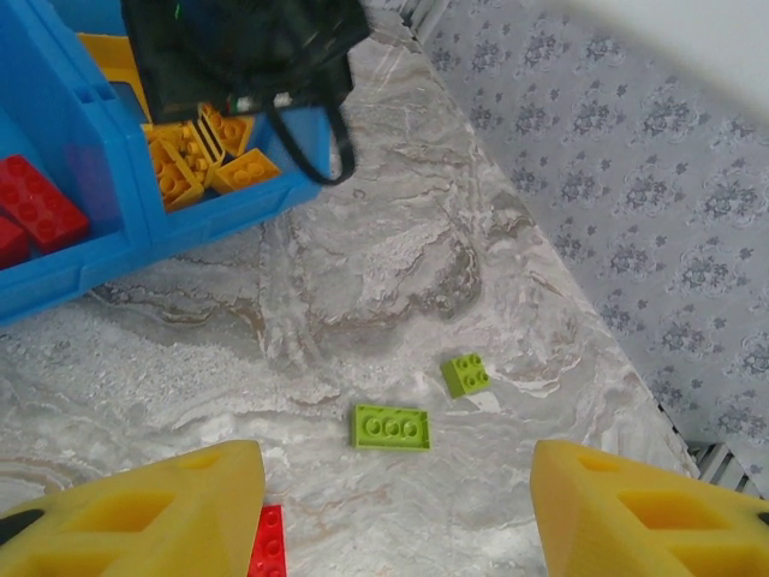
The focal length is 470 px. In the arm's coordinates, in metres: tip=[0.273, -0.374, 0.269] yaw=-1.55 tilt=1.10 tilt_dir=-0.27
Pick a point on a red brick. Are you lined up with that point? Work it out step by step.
Red brick: pixel (269, 541)
Where the gripper would land, going straight down: (196, 549)
Offset right in the image ≈ 0.038 m
Offset up in the image ≈ 0.005 m
Image right, in the arm's axes = (cos(yaw), sin(yaw)) = (cos(-1.55), sin(-1.55)) = (0.021, -1.000)
Image up, in the arm's axes = (-sin(yaw), cos(yaw)) = (1.000, 0.021)
Move = offset right × image right + offset up × image up = 0.038 × (0.021, -1.000) + 0.005 × (1.000, 0.021) = (0.006, -0.038) m
New position = tip + move = (0.273, -0.374) + (0.006, -0.038) = (0.279, -0.412) m
Length of the move = √(0.006² + (-0.038)²) = 0.038 m
Lined up (within 0.02 m)? 0.038 ≥ 0.02, so no
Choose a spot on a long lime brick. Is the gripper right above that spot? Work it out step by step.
Long lime brick: pixel (389, 427)
Where the gripper would land, going straight down: (196, 549)
Offset right in the image ≈ 0.123 m
Offset up in the image ≈ 0.088 m
Image right, in the arm's axes = (cos(yaw), sin(yaw)) = (cos(-1.55), sin(-1.55)) = (0.021, -1.000)
Image up, in the arm's axes = (-sin(yaw), cos(yaw)) = (1.000, 0.021)
Move = offset right × image right + offset up × image up = 0.123 × (0.021, -1.000) + 0.088 × (1.000, 0.021) = (0.091, -0.121) m
New position = tip + move = (0.273, -0.374) + (0.091, -0.121) = (0.364, -0.495) m
Length of the move = √(0.091² + (-0.121)²) = 0.151 m
Lined up (within 0.02 m)? 0.151 ≥ 0.02, so no
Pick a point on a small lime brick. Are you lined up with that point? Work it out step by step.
Small lime brick: pixel (465, 375)
Where the gripper would land, going straight down: (196, 549)
Offset right in the image ≈ 0.190 m
Offset up in the image ≈ 0.139 m
Image right, in the arm's axes = (cos(yaw), sin(yaw)) = (cos(-1.55), sin(-1.55)) = (0.021, -1.000)
Image up, in the arm's axes = (-sin(yaw), cos(yaw)) = (1.000, 0.021)
Move = offset right × image right + offset up × image up = 0.190 × (0.021, -1.000) + 0.139 × (1.000, 0.021) = (0.143, -0.187) m
New position = tip + move = (0.273, -0.374) + (0.143, -0.187) = (0.416, -0.561) m
Length of the move = √(0.143² + (-0.187)²) = 0.235 m
Lined up (within 0.02 m)? 0.235 ≥ 0.02, so no
